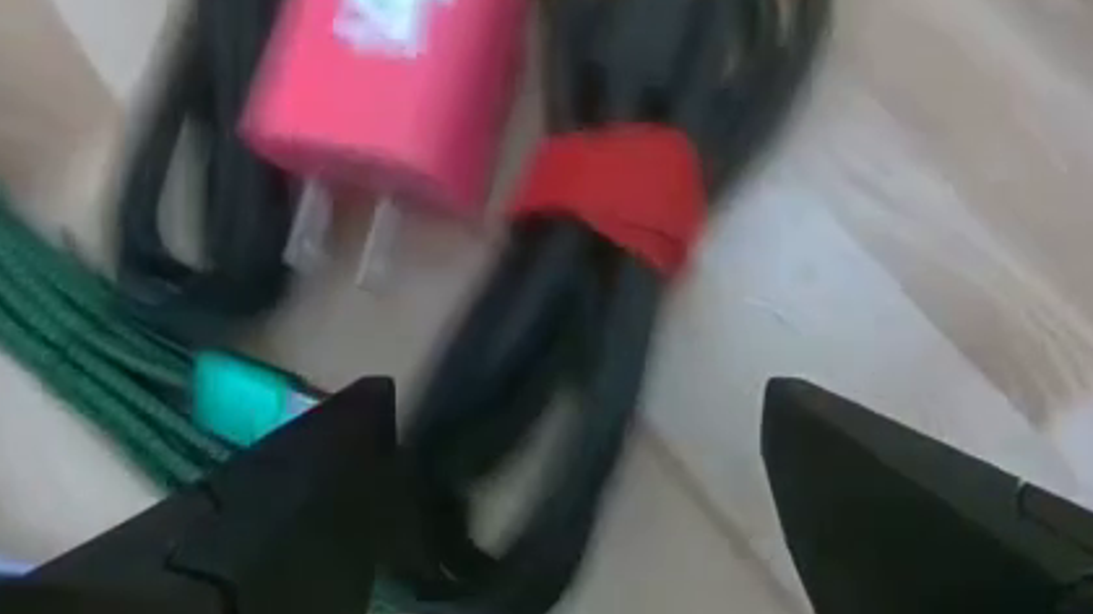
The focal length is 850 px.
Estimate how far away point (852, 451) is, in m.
0.084
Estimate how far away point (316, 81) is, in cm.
12.3
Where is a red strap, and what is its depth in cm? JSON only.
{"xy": [605, 193], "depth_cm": 11.7}
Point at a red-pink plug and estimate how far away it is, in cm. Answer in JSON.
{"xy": [383, 24], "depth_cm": 12.3}
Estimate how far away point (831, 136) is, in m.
0.140
